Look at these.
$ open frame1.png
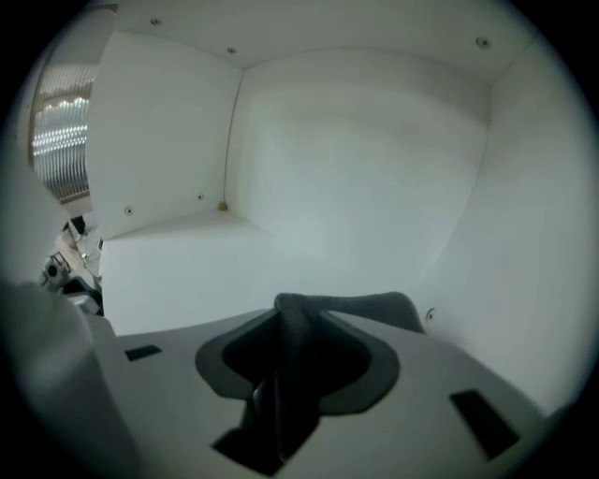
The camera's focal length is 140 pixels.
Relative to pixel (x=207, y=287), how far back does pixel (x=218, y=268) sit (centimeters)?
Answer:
2.5 centimetres.
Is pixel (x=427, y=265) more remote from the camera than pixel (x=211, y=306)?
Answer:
Yep.
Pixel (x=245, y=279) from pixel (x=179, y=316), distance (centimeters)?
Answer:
7.9 centimetres.
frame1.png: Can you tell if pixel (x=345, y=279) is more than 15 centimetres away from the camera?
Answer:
Yep.
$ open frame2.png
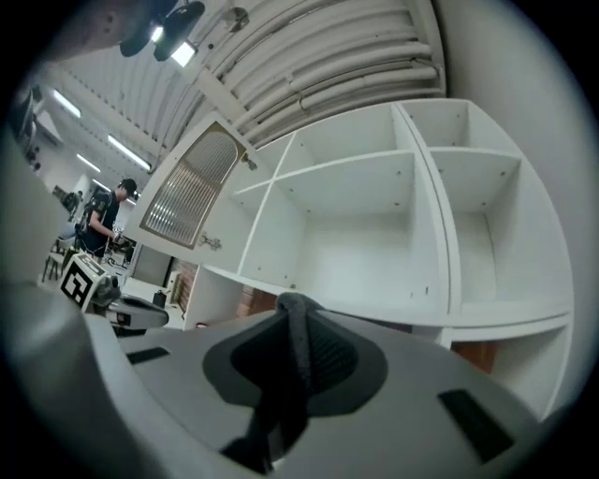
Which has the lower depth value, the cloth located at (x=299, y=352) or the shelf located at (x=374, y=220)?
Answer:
The cloth.
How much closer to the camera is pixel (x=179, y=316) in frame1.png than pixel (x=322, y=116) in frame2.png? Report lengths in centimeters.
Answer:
84.8 centimetres.
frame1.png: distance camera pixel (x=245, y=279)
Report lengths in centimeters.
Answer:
15.5 centimetres.
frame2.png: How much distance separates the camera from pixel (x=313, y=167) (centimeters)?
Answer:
35.6 centimetres.
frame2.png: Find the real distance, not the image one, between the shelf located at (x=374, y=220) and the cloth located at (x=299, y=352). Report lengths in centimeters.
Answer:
47.7 centimetres.
